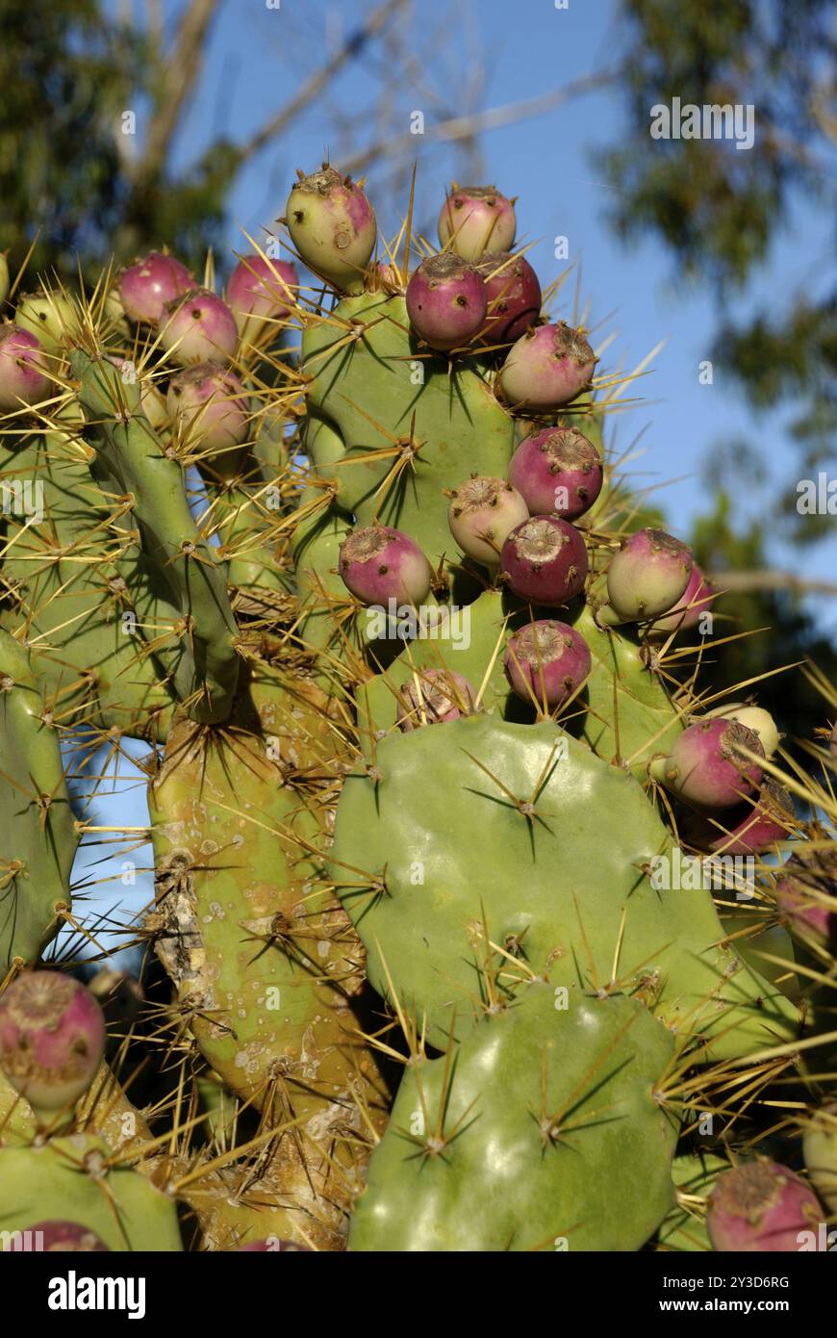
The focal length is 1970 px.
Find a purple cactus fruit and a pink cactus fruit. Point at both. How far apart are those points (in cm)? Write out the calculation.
Purple cactus fruit: pixel (332, 226), depth ≈ 107.2 cm
Pink cactus fruit: pixel (761, 1210), depth ≈ 83.1 cm
Offset across the image ≈ 50.8 cm
Depth offset = 107.2 - 83.1 = 24.1 cm
Total distance = √(offset across the image² + depth offset²) = √(50.8² + 24.1²) = 56.2 cm
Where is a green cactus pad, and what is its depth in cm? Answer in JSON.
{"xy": [531, 885], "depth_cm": 95.5}
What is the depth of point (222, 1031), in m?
1.042
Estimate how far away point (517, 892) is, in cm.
95.5
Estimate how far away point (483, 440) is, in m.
1.083
